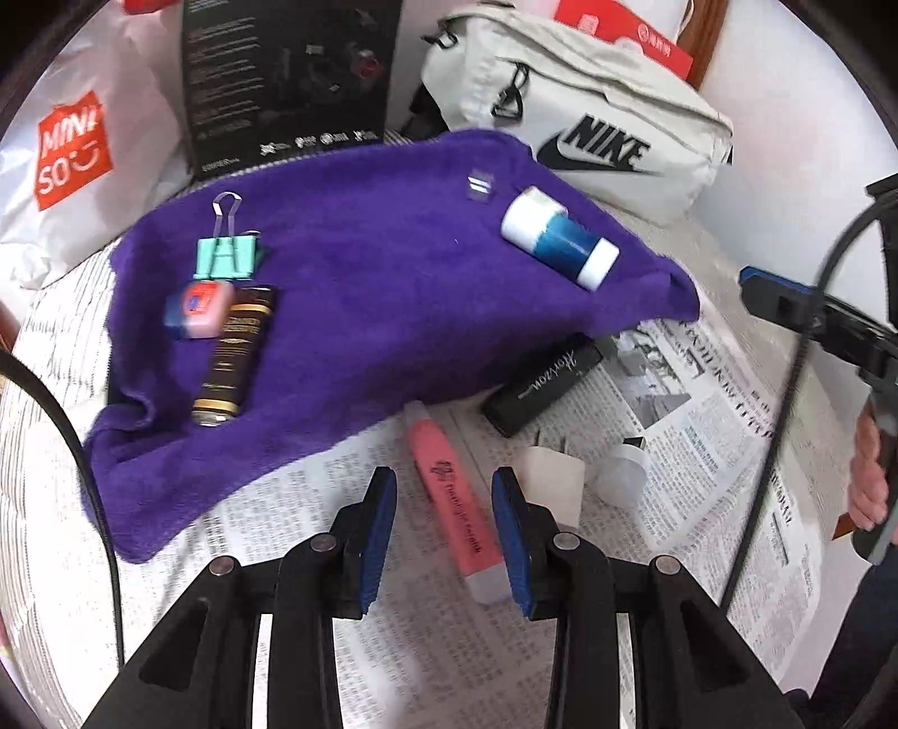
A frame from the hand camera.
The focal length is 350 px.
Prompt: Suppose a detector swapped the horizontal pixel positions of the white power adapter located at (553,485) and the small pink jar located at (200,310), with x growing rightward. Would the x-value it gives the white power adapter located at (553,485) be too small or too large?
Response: too small

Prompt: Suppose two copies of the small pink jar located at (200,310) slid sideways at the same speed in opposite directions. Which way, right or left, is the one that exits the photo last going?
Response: right

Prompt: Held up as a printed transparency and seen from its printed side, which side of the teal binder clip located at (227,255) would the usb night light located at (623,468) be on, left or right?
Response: right

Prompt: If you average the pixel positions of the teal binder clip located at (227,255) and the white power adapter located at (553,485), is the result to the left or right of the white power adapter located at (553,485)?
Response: left

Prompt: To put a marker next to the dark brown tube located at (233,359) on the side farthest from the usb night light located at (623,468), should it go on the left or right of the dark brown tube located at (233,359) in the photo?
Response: left

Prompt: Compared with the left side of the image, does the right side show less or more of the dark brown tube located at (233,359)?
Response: less

